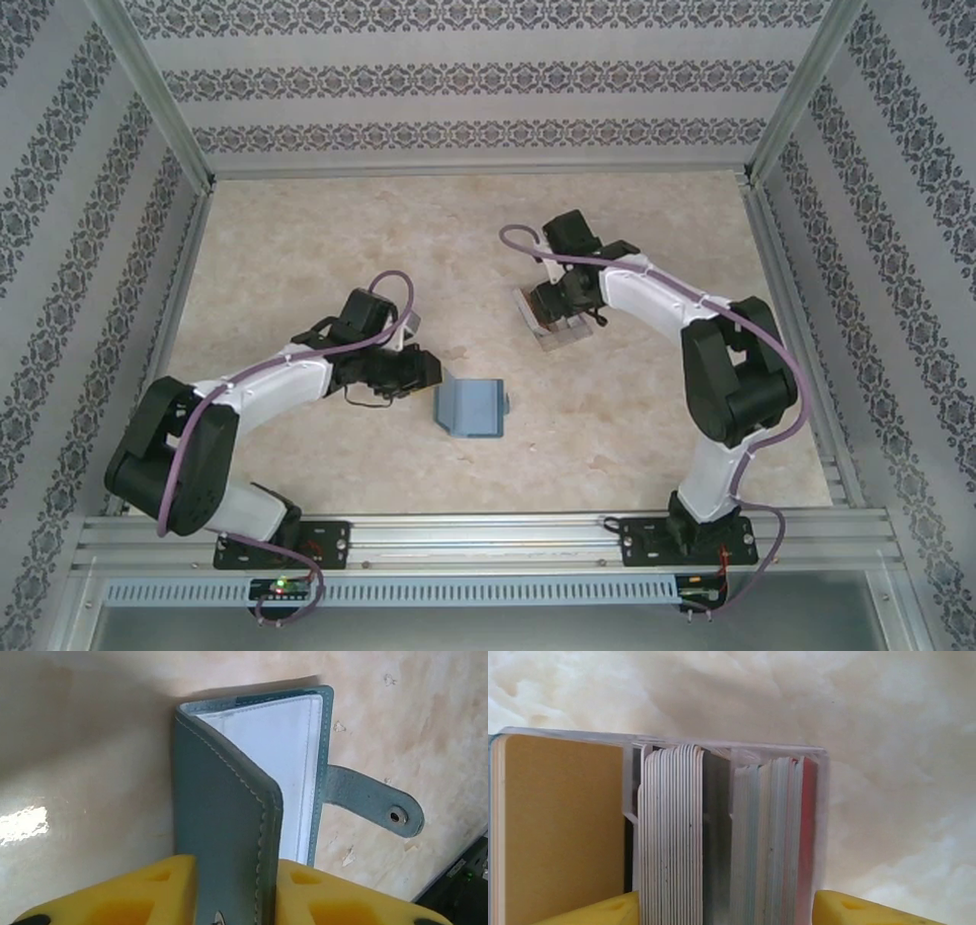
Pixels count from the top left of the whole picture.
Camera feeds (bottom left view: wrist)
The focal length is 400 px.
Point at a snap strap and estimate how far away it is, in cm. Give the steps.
Location: (383, 804)
Endpoints: (327, 781), (424, 823)
Size in the image = √((424 - 327)² + (823 - 781)²) = 106 px
Physical size ≈ 4.8 cm
Distance from the camera = focal length × physical size / size in the image = 400 × 4.8 / 106 = 18.1 cm
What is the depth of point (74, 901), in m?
0.07
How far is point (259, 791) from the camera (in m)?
0.08
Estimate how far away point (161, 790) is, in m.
0.14
